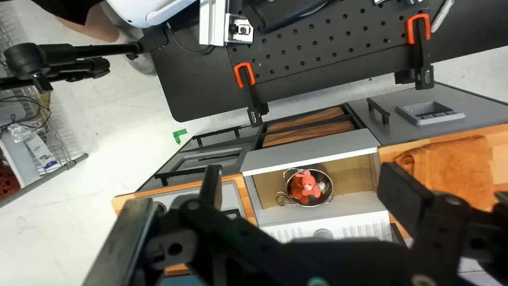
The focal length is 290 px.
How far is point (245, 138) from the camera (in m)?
1.117
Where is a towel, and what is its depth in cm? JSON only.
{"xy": [449, 166], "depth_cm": 63.6}
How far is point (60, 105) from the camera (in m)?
1.391
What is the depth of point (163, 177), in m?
0.863
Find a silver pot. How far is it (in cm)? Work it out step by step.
Position in the image: (284, 200)
Edge pixels: (286, 187), (332, 188)
Apparent size = √((332 − 286)² + (188 − 187)²) = 46 px
Actual size ≈ 12.5 cm
Depth = focal length × actual size ÷ apparent size = 290 × 12.5 ÷ 46 = 78.8 cm
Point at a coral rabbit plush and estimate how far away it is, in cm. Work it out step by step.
Position in the image: (311, 187)
Edge pixels: (303, 171), (312, 194)
Apparent size = √((312 − 303)² + (194 − 171)²) = 25 px
Actual size ≈ 6.6 cm
Depth = focal length × actual size ÷ apparent size = 290 × 6.6 ÷ 25 = 76.6 cm
